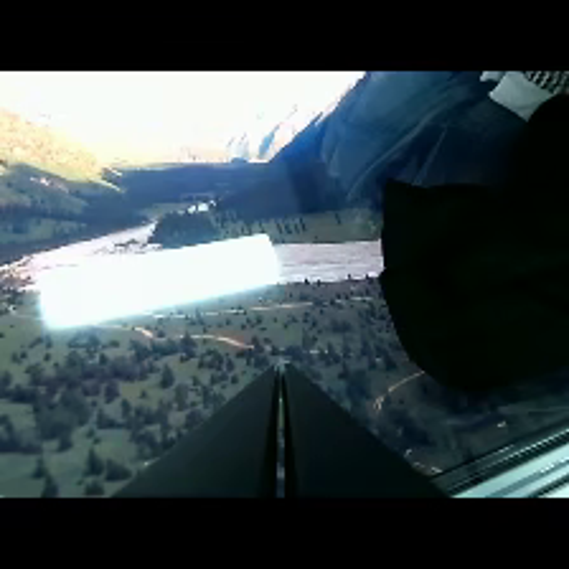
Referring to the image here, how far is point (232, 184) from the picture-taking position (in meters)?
0.71

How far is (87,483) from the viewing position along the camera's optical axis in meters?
0.54

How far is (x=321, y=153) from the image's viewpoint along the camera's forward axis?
0.77m

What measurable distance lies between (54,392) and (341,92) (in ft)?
1.75

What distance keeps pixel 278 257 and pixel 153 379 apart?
201 mm

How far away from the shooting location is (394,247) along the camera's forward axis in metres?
0.73

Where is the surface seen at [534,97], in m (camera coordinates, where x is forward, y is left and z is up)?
(0.909, -0.401, 0.293)

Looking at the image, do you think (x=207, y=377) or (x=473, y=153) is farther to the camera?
(x=473, y=153)

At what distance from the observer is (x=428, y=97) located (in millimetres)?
884

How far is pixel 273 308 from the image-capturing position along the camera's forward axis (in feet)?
2.19

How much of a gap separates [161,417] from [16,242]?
223 mm

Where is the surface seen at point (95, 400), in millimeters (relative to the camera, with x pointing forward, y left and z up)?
(568, 158, -99)

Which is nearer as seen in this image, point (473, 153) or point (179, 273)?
point (179, 273)

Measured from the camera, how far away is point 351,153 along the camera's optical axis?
788mm

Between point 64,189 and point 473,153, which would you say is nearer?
point 64,189

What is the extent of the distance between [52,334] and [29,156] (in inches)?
7.63

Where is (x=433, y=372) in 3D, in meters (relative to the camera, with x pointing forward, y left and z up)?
(0.692, -0.190, -0.088)

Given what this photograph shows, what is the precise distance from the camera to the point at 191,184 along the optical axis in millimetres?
689

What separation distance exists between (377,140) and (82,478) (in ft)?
1.82

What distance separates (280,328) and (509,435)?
30.2 centimetres

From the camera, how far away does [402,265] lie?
712 millimetres
